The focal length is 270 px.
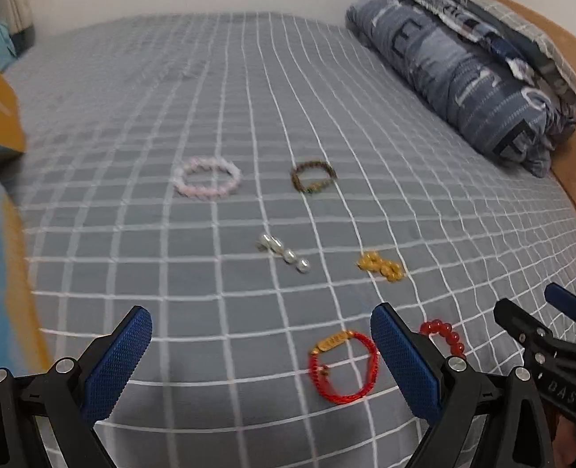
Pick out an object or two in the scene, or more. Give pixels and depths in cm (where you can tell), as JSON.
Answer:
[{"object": "red bead bracelet", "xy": [444, 334]}, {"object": "gold tag", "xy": [333, 342], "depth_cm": 20.9}, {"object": "brown bead bracelet", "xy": [313, 175]}, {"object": "folded blue quilt", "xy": [462, 72], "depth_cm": 50.0}, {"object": "grey checked bedsheet", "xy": [174, 90], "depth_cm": 45.5}, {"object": "pink bead bracelet", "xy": [207, 177]}]

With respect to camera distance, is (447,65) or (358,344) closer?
(358,344)

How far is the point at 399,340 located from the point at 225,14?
1.179 m

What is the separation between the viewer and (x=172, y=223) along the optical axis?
0.253 metres

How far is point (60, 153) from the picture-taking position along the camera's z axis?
0.946 feet

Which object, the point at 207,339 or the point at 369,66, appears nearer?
the point at 207,339

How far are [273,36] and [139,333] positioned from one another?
96.7 cm

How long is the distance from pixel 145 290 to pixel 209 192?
0.411 feet

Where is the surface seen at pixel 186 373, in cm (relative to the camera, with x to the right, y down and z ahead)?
(-7.4, 10.4, 17.4)

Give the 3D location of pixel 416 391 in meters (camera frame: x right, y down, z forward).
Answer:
(0.043, 0.050, 0.070)

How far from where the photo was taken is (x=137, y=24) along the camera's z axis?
0.675 meters

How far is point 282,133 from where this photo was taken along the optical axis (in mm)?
396

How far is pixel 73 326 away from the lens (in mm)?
169

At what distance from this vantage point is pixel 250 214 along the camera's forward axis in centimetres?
27.9

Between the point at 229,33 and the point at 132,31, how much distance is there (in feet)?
1.168

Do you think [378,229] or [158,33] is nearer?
[378,229]

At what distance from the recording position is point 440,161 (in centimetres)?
44.3

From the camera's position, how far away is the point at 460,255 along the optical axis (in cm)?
31.0
